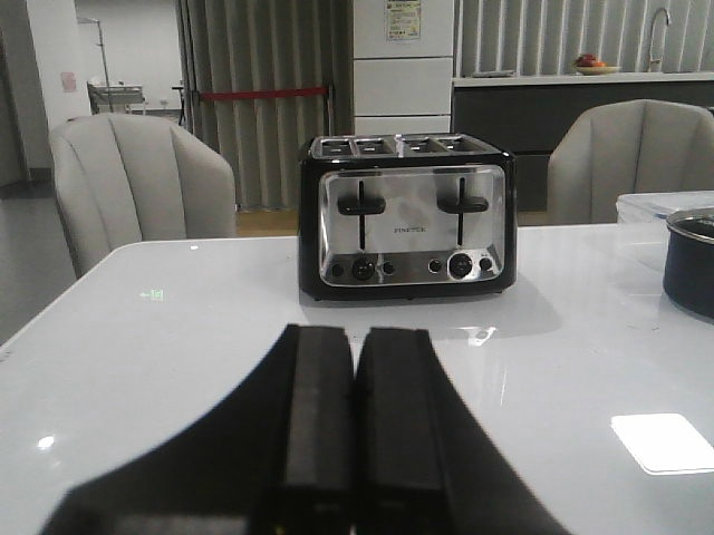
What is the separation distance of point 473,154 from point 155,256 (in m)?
0.508

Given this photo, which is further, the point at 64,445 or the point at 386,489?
the point at 64,445

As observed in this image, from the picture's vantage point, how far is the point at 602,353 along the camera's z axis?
527mm

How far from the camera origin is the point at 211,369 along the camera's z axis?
52.0cm

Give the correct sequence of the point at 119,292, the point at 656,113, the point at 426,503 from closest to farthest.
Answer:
the point at 426,503
the point at 119,292
the point at 656,113

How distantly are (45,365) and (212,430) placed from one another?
1.802 feet

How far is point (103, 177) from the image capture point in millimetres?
1433

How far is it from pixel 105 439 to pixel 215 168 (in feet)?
3.952

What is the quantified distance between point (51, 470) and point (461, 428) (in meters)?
0.408

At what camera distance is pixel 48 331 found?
60.8cm

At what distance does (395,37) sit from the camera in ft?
9.932

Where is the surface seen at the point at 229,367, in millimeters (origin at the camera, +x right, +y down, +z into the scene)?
(-122, 118, 521)

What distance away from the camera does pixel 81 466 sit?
39.5cm

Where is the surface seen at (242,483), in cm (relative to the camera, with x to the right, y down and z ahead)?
(-1.4, 2.9, 6.5)

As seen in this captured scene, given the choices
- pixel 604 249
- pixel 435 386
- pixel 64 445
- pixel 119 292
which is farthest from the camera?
pixel 604 249

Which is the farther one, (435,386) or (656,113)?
(656,113)

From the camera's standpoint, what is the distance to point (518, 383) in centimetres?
48.1

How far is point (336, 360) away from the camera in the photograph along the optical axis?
10.2cm

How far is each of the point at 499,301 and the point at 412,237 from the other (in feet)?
0.428

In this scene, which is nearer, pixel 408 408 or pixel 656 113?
pixel 408 408

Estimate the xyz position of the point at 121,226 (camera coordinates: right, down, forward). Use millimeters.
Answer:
(-631, -42, 1465)

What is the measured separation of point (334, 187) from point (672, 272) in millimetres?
400

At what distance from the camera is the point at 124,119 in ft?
4.973
